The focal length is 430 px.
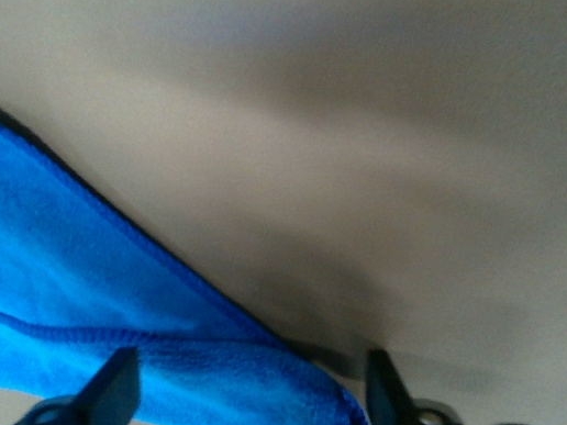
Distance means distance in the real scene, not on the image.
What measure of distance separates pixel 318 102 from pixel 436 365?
0.10 metres

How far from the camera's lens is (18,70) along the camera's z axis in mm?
132

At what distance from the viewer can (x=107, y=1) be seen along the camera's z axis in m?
0.11

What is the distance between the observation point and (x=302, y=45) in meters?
0.10

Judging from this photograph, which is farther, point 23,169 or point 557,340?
point 23,169

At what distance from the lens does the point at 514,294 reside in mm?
122

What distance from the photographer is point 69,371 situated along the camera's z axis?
19.0 centimetres

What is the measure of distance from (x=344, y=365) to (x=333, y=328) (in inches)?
0.68

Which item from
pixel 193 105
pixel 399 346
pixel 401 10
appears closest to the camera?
pixel 401 10

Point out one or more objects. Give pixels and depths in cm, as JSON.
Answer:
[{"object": "towel", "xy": [95, 305], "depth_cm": 15.8}]

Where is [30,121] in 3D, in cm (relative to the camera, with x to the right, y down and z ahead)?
(-8.4, -3.0, 14.0)

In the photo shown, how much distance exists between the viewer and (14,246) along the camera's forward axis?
15.8 centimetres

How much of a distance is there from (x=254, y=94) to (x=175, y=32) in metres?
0.03

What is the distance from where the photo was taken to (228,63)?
0.368 feet

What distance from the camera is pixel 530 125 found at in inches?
3.90

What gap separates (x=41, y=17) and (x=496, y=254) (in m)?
0.14

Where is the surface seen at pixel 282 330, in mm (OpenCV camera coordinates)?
(0, 43, 154)

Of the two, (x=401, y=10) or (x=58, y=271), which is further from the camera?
(x=58, y=271)
